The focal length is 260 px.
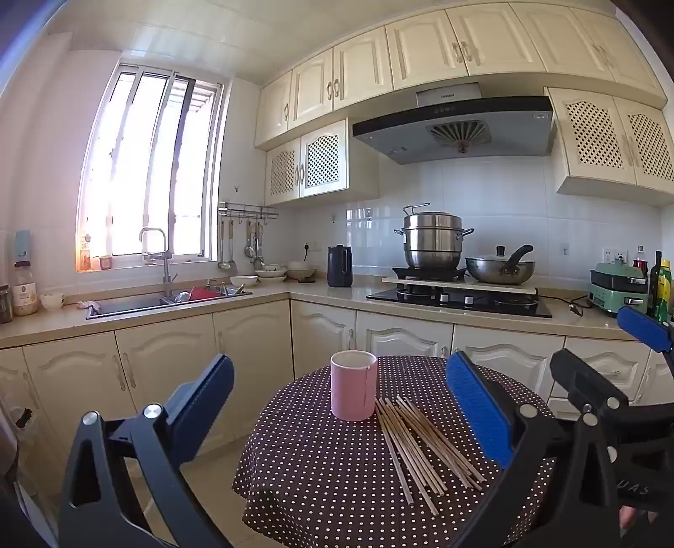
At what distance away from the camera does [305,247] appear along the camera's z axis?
2030 mm

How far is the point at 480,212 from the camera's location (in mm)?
1205

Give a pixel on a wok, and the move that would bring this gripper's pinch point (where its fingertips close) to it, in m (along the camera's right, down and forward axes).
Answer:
(501, 268), offset (0.603, -0.086, 0.698)

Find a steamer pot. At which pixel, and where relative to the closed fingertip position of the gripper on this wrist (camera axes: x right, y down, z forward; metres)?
(431, 240), offset (0.394, -0.211, 0.913)

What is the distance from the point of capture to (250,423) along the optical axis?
1.12 metres

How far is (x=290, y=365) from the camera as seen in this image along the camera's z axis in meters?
1.33

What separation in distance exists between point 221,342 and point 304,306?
0.43m

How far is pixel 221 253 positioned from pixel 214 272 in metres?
0.13

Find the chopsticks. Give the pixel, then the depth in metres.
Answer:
[437,446], 0.327 metres

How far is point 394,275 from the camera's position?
1589 millimetres

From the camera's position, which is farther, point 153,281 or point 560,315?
point 153,281

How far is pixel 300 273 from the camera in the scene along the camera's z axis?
5.838 feet

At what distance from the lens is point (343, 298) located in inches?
44.37

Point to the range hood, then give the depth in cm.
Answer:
[455,127], 88.8 cm

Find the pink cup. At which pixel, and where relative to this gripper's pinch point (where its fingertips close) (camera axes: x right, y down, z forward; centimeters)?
(353, 385), offset (2.4, 13.9, 28.0)

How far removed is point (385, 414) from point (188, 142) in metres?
1.85

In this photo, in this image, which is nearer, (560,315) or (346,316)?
(560,315)

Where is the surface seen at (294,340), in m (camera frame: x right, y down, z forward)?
(-0.236, 0.309, 1.342)

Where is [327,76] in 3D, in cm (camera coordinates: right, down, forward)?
(-6.4, -121.6, 118.1)

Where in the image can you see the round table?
[320,484]

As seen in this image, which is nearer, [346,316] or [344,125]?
[346,316]

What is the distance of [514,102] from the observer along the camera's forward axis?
0.61 metres

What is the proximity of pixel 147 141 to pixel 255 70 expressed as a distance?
920 mm
